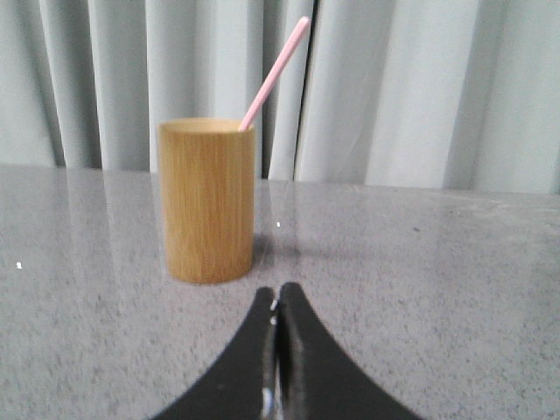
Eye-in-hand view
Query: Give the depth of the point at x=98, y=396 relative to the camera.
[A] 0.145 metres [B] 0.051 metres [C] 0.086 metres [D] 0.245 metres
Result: D
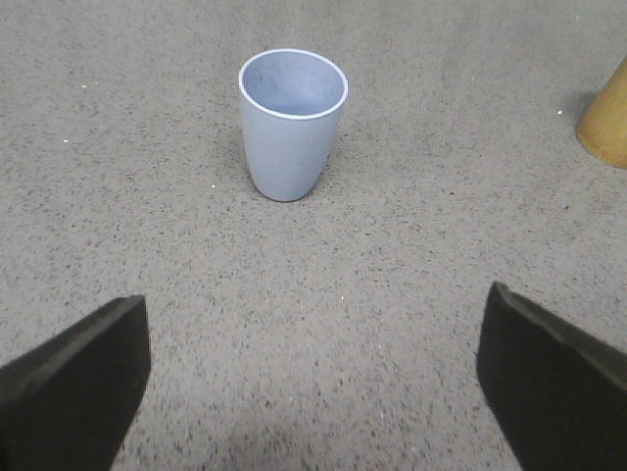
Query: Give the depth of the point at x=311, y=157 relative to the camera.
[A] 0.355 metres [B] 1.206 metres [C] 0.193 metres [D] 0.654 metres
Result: A
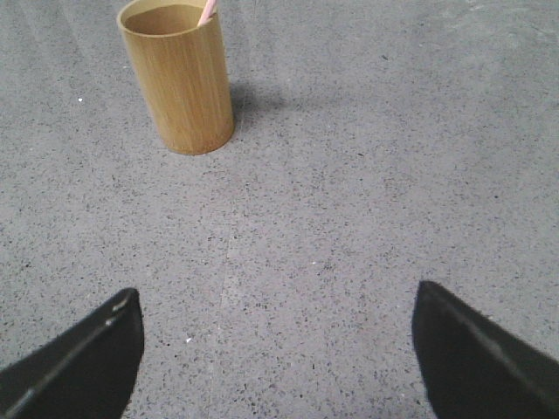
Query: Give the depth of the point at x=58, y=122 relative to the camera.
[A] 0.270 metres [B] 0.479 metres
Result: B
